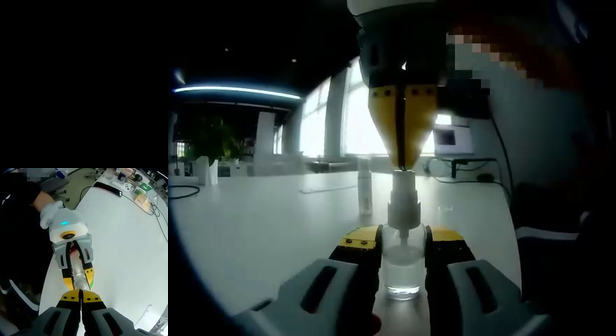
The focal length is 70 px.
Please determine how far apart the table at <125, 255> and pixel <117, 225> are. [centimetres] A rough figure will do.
12
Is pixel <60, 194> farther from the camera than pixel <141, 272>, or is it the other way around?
pixel <60, 194>
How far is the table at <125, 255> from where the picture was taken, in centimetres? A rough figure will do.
25
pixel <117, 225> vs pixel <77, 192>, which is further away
pixel <77, 192>
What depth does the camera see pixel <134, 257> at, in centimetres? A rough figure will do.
25
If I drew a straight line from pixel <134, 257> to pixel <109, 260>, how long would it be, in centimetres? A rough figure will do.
12
